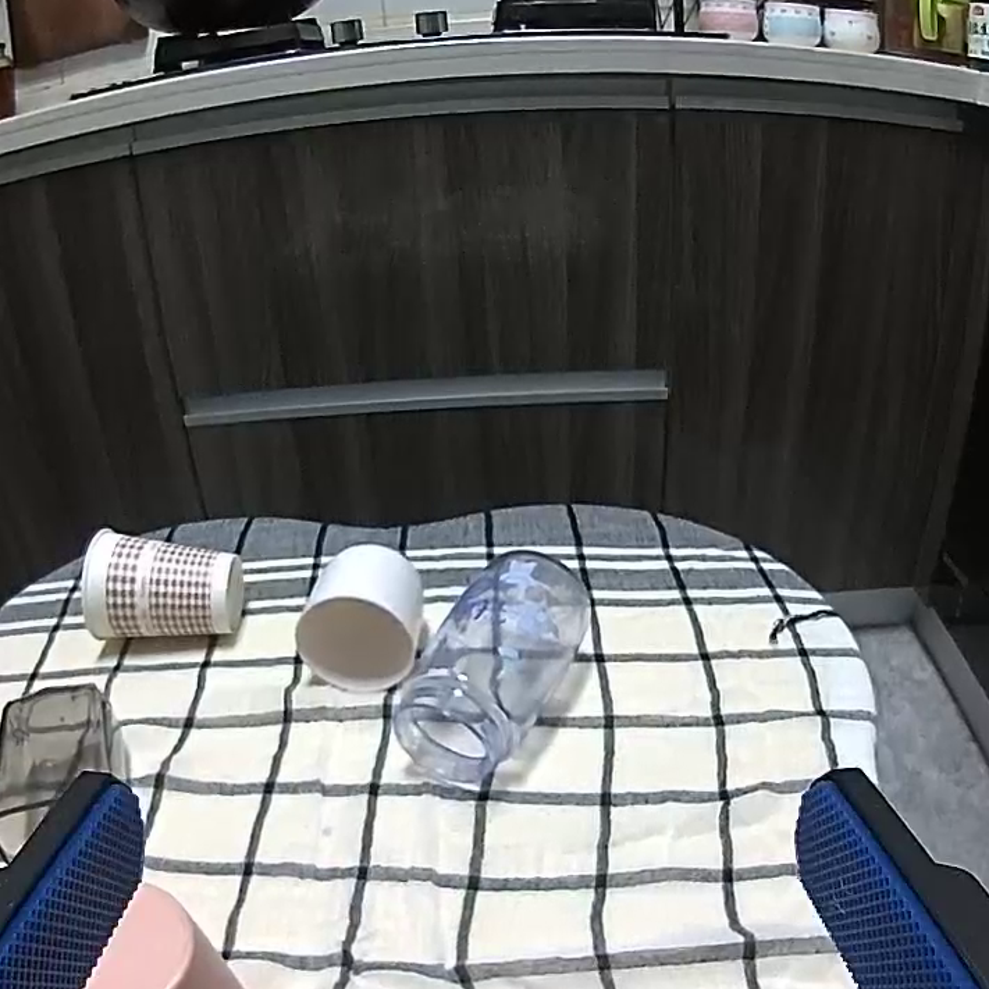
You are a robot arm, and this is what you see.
To drag the white cup at (359, 626) away from the patterned paper cup at (143, 587), should I pull it rightward in the picture?
a: yes
b: no
-> a: yes
Reading the objects left to right like words in a sentence, does the patterned paper cup at (143, 587) come after or before the white cup at (359, 626)?
a: before
b: after
-> a: before
